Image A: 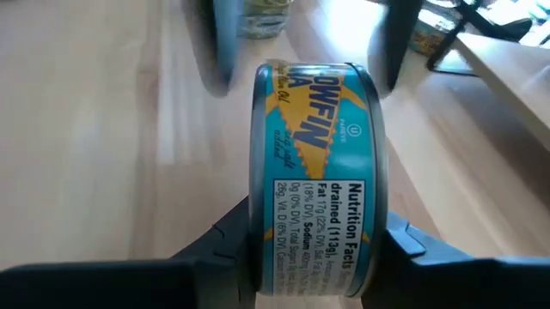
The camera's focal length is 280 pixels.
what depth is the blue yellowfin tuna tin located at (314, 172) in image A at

Roughly 0.067 m

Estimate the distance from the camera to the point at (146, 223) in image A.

Roughly 0.137 m

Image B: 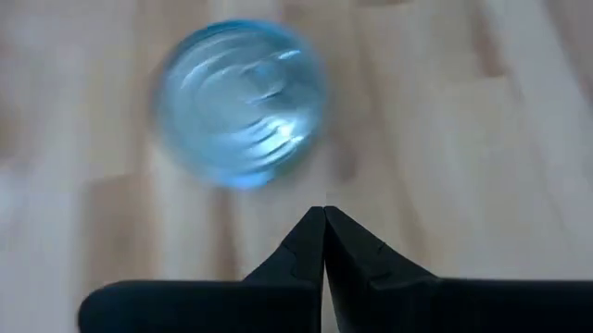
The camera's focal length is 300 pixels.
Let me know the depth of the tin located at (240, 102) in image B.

Roughly 0.169 m

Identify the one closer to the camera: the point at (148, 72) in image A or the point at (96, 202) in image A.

The point at (96, 202) in image A

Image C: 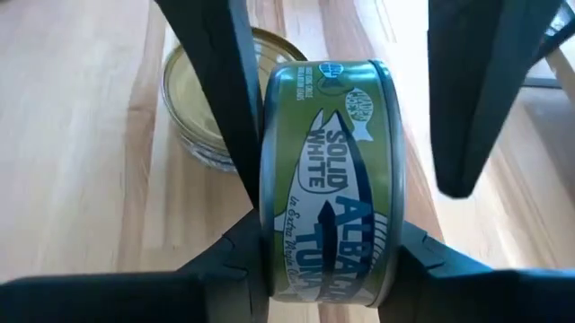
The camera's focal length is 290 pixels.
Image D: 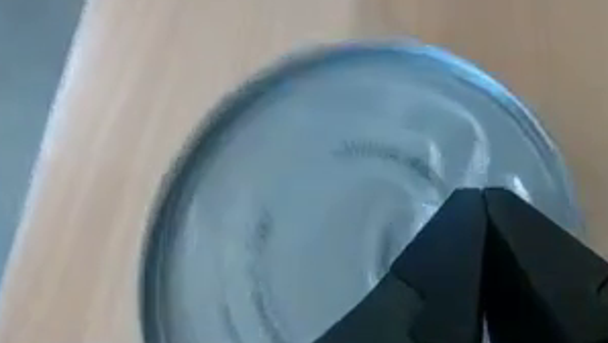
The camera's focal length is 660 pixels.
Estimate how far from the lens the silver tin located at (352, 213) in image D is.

Roughly 0.151 m

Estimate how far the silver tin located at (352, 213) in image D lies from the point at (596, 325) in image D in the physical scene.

Roughly 0.093 m

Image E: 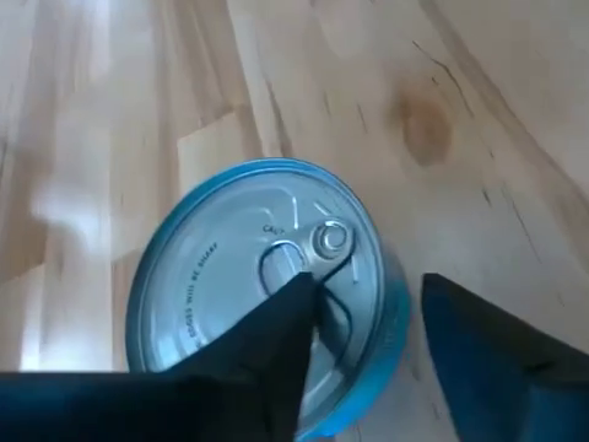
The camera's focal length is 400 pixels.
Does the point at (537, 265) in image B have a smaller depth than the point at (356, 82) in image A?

No

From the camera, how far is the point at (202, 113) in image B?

Roughly 0.169 m

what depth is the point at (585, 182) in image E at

Roughly 0.115 m

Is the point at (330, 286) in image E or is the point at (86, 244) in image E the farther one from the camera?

The point at (86, 244) in image E

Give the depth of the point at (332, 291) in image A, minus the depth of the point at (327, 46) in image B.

-0.112 m

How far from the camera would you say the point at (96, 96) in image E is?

Roughly 0.256 m

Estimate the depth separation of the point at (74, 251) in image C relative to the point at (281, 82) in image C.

Roughly 0.060 m

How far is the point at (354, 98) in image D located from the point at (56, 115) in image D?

Roughly 0.097 m

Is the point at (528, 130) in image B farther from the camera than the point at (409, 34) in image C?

No

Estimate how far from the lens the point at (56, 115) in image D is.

Roughly 0.205 m

